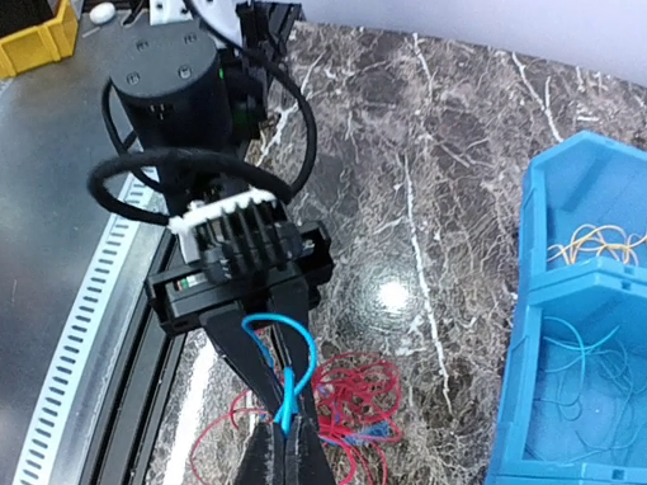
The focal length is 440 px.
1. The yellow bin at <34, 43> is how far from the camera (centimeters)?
That's 53.5 centimeters.
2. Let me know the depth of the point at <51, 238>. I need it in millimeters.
Close to 418 millimeters.
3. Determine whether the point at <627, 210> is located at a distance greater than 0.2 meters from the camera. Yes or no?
Yes
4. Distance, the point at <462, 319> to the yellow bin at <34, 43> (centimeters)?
The distance is about 71.9 centimeters.
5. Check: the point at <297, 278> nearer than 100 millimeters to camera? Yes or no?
No
